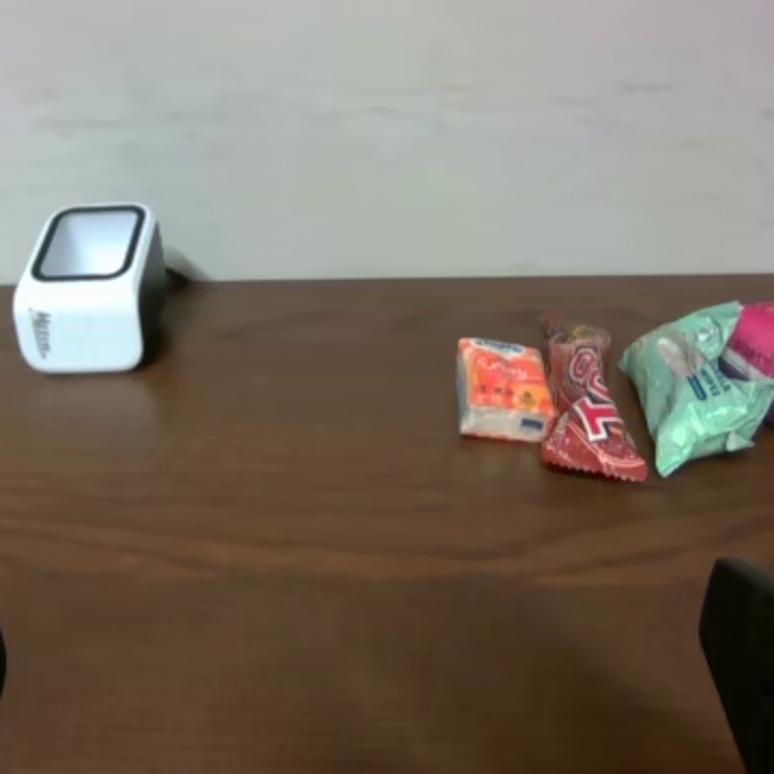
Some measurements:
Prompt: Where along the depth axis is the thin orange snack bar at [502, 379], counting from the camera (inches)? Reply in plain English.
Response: The depth of the thin orange snack bar at [502, 379] is 16.0 in.

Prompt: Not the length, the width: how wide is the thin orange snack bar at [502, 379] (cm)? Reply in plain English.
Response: For the thin orange snack bar at [502, 379], the width is 5.0 cm.

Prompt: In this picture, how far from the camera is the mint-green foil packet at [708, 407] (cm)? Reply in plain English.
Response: The distance from the camera to the mint-green foil packet at [708, 407] is 36.3 cm.

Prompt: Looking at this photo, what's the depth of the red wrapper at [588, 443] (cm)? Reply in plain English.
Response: Measured from the camera, the red wrapper at [588, 443] is 36.3 cm away.

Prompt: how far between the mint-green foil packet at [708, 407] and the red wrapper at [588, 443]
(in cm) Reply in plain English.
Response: Taking depth into account, the mint-green foil packet at [708, 407] and the red wrapper at [588, 443] are 6.6 cm apart.

